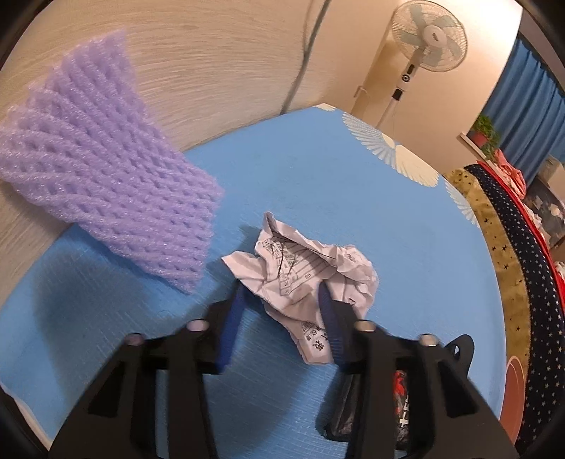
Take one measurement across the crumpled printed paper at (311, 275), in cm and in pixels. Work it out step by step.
Real span ≈ 5.9 cm
Endpoints: (271, 317), (339, 246)
Span in the image = √((339 - 271)² + (317 - 246)²) = 98 px
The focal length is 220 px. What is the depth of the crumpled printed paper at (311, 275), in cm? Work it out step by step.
Distance = focal length · real span / span in the image = 220 · 5.9 / 98 = 13.2 cm
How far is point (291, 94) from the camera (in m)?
0.304
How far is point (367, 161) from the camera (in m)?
0.317
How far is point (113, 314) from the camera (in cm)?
8.9
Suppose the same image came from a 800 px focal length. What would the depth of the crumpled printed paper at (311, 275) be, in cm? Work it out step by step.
Distance = focal length · real span / span in the image = 800 · 5.9 / 98 = 48.2 cm
